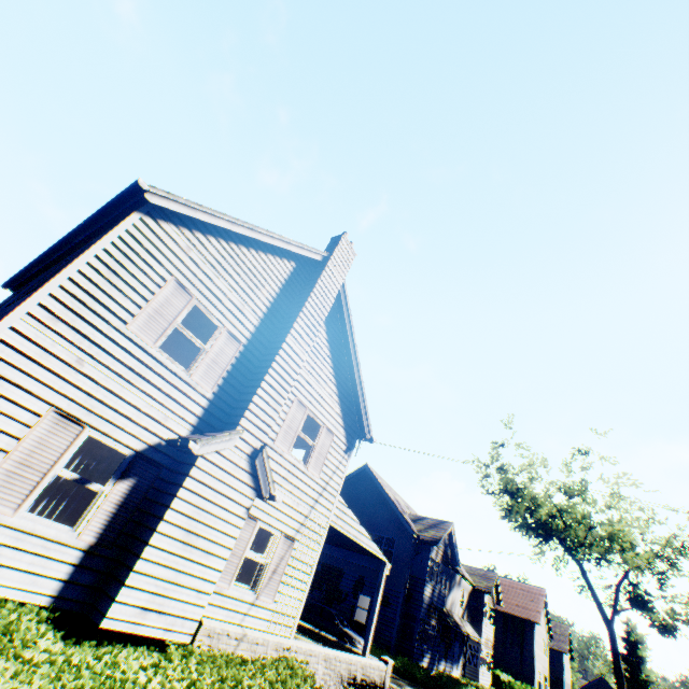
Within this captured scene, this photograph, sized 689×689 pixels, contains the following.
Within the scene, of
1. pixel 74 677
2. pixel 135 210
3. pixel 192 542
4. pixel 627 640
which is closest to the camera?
pixel 74 677

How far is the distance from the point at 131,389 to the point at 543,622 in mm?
57663

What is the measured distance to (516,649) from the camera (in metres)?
38.4

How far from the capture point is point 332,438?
12195 mm

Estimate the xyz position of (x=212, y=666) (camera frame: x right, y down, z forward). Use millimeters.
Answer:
(-2725, 6661, 7117)

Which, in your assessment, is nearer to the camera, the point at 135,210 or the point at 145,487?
the point at 145,487

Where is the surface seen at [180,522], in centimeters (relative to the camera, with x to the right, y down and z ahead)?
(-335, 363, 703)

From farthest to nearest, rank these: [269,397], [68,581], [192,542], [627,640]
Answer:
[627,640] > [269,397] > [192,542] > [68,581]

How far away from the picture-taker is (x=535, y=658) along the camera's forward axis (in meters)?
37.5

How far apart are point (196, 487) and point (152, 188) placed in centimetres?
641

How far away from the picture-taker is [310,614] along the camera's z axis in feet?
65.4

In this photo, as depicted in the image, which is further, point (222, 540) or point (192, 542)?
point (222, 540)

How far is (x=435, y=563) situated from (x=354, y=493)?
7.88 meters

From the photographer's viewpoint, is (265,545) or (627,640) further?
(627,640)

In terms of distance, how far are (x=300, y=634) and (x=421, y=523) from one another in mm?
13700

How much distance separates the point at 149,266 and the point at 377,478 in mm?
24927

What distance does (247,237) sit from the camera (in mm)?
9922

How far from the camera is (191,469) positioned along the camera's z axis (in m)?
7.35

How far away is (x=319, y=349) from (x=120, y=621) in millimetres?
8259

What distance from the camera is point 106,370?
6723 mm

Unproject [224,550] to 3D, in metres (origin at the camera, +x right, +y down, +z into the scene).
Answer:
(-2.71, 4.65, 7.77)

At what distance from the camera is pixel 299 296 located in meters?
11.4

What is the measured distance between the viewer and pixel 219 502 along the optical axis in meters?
7.77
